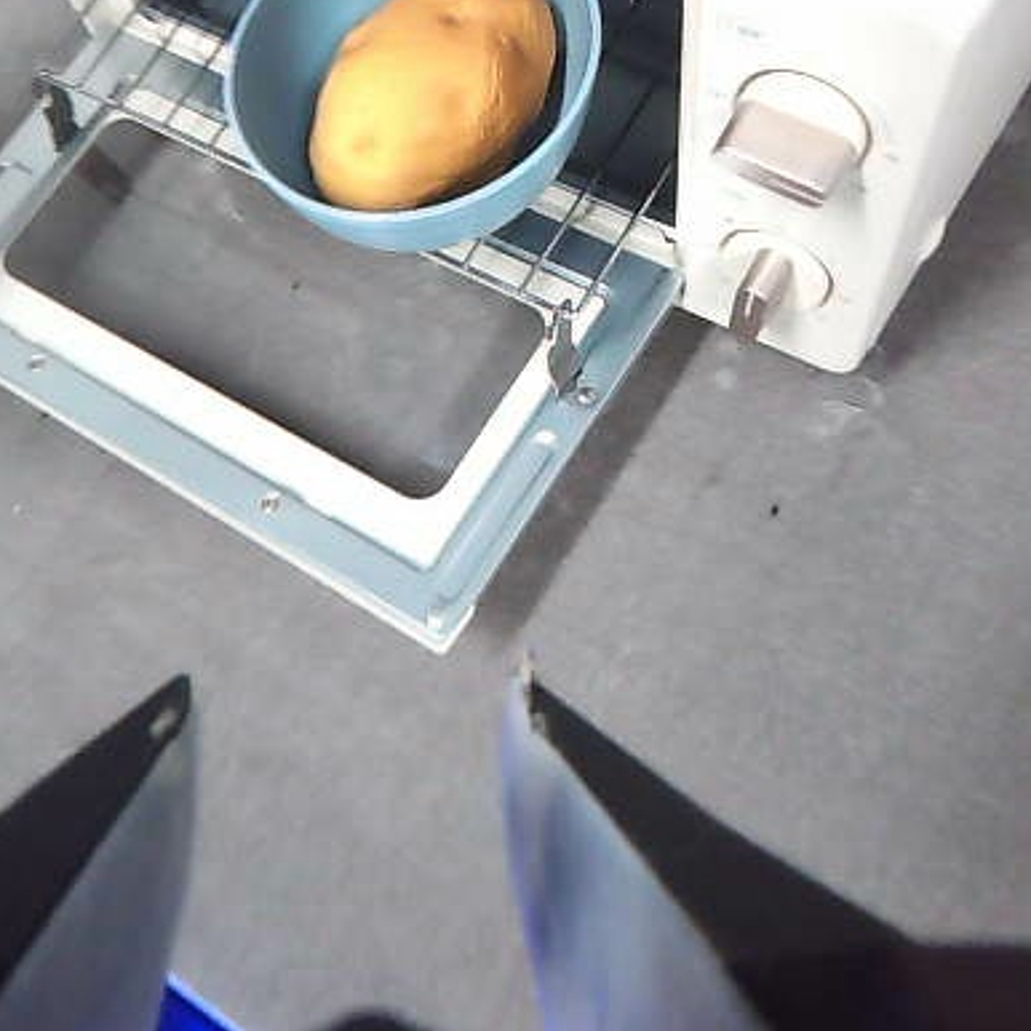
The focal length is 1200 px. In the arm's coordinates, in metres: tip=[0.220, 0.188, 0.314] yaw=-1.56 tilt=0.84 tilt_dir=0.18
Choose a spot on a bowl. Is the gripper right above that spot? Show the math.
Bowl: pixel (279, 92)
Going straight down, the gripper lands at: (509, 944)
Error right in the picture ~ -0.060 m
Error up in the picture ~ 0.265 m
Picture right, in the arm's axes = (cos(yaw), sin(yaw)) = (cos(-1.56), sin(-1.56)) = (0.011, -1.000)
Picture up, in the arm's axes = (-sin(yaw), cos(yaw)) = (1.000, 0.011)
Move = error right * picture right + error up * picture up = -0.060 * (0.011, -1.000) + 0.265 * (1.000, 0.011) = (0.264, 0.063) m
New position = tip + move = (0.220, 0.188) + (0.264, 0.063) = (0.484, 0.251) m
Length of the move = sqrt(0.264**2 + 0.063**2) = 0.271 m
Lined up (within 0.02 m)? 0.271 >= 0.02, so no
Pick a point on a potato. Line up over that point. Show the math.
Potato: pixel (434, 86)
Going straight down, the gripper lands at: (509, 944)
Error right in the picture ~ -0.004 m
Error up in the picture ~ 0.237 m
Picture right, in the arm's axes = (cos(yaw), sin(yaw)) = (cos(-1.56), sin(-1.56)) = (0.011, -1.000)
Picture up, in the arm's axes = (-sin(yaw), cos(yaw)) = (1.000, 0.011)
Move = error right * picture right + error up * picture up = -0.004 * (0.011, -1.000) + 0.237 * (1.000, 0.011) = (0.237, 0.007) m
New position = tip + move = (0.220, 0.188) + (0.237, 0.007) = (0.457, 0.195) m
Length of the move = sqrt(0.237**2 + 0.007**2) = 0.237 m
Lined up to begin with (within 0.02 m)? 0.237 >= 0.02, so no
